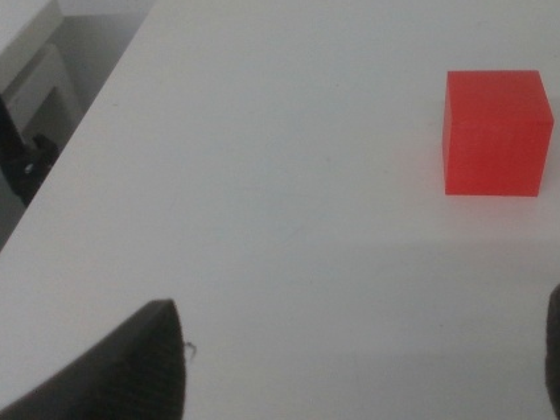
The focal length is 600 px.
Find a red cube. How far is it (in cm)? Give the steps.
Pixel: (495, 132)
Edges: (498, 70), (498, 194)
Size in pixels = 194 - 70 = 124 px
True size ≈ 6.6 cm
Depth = focal length * true size / size in pixels = 600 * 6.6 / 124 = 31.9 cm
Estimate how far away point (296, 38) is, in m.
0.483
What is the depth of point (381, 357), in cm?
24.8
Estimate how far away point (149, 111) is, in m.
0.411
